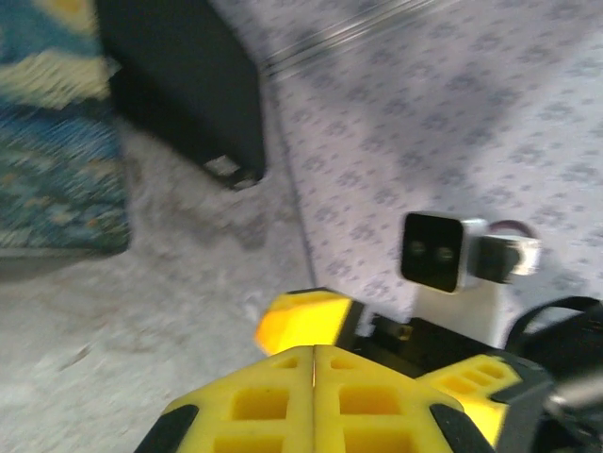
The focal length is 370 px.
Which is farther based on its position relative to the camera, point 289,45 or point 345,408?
point 289,45

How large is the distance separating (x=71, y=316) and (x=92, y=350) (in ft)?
0.10

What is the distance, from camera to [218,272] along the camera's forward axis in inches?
16.75

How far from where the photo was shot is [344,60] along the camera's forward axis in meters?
0.80

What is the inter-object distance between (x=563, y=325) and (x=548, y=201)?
0.50 metres

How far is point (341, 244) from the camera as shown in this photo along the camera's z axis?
0.77 metres

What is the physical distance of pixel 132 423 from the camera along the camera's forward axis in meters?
0.27

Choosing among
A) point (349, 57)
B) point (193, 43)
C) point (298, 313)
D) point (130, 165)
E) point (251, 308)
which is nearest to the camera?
point (298, 313)

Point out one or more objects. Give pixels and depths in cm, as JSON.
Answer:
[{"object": "box", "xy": [57, 142], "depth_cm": 18.1}]

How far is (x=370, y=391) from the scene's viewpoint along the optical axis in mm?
71

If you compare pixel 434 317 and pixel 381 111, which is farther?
pixel 381 111

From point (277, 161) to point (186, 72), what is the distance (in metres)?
0.35

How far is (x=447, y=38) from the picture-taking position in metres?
0.73

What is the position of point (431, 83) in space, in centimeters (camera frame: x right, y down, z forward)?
(24.8, -28.5, 73.1)

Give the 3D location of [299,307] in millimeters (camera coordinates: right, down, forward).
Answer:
(-4, 42, 194)

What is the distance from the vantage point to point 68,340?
0.25m

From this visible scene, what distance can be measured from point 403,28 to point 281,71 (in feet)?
0.91

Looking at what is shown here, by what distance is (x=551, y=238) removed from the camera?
63.0 centimetres
